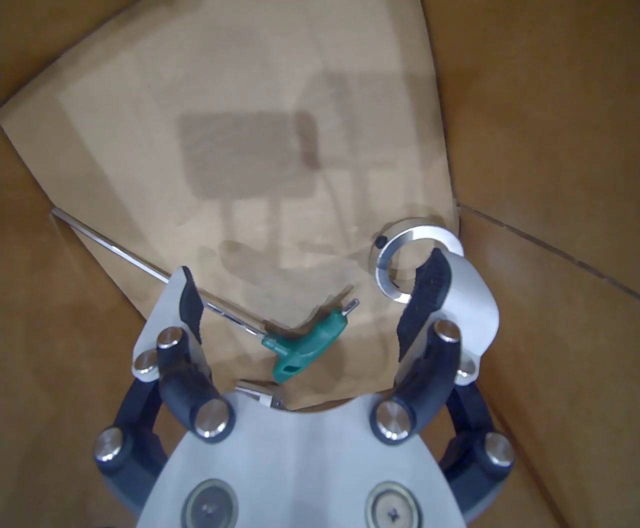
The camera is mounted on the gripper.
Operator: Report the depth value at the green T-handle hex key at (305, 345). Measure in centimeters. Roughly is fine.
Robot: approx. 16 cm
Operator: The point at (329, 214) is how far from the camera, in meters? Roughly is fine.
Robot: approx. 0.14 m
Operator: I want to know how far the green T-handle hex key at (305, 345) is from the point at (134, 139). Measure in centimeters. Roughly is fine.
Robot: approx. 16 cm
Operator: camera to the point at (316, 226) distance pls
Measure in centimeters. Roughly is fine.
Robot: approx. 14 cm
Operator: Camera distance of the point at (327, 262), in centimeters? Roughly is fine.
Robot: approx. 15 cm
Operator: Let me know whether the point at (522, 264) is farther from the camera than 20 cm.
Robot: no
